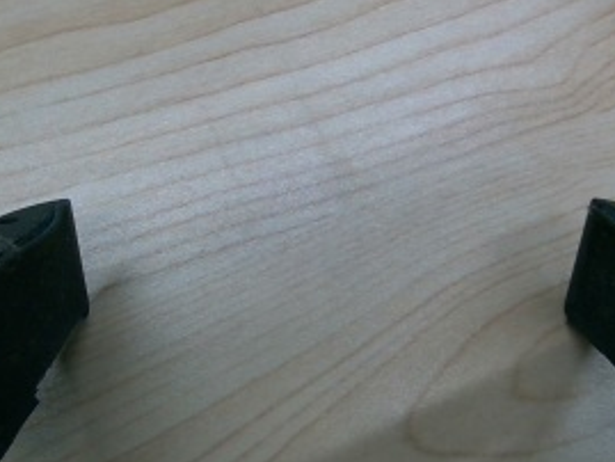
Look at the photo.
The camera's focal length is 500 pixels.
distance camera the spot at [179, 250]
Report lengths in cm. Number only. 10.1
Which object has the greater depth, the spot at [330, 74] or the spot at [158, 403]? spot at [330, 74]
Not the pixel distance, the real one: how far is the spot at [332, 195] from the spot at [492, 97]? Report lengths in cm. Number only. 4.6
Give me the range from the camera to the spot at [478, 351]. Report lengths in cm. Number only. 9.7
